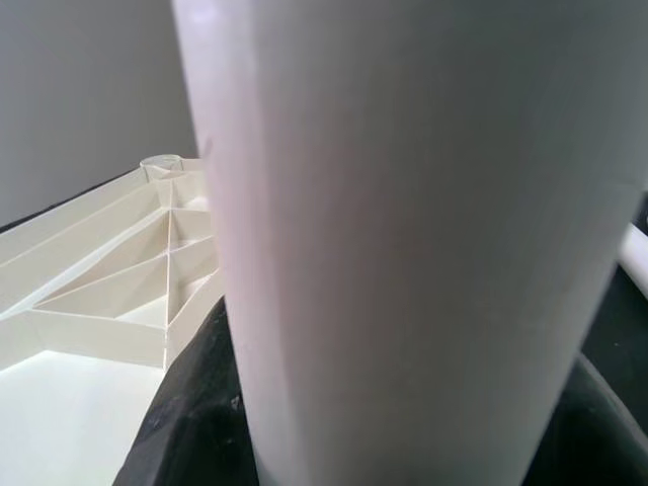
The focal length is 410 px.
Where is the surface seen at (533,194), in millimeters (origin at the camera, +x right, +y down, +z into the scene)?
(24, -5, 47)

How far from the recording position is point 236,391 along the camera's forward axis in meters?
0.061

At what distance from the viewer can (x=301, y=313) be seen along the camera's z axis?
54 mm

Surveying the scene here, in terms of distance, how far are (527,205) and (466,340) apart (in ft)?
0.064

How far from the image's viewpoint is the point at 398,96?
0.042 m

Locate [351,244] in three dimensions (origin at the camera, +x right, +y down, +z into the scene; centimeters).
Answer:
(0.3, 0.1, 4.9)

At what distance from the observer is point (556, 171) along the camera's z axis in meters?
0.046

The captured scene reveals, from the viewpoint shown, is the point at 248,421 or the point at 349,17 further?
the point at 248,421

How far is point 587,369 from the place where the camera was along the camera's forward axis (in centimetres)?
6.6

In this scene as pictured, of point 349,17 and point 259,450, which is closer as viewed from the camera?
point 349,17

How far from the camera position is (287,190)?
0.158 feet

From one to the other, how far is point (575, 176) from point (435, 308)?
0.022 meters

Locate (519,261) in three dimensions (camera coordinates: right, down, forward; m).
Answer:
(0.024, 0.003, 0.051)

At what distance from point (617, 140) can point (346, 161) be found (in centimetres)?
3.1

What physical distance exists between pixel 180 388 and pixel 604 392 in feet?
0.214

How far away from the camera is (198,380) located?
6.2 centimetres

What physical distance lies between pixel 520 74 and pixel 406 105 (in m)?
0.012

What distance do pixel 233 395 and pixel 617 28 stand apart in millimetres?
65

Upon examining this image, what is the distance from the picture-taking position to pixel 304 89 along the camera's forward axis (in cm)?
4.3

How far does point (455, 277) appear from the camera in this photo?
0.166 feet
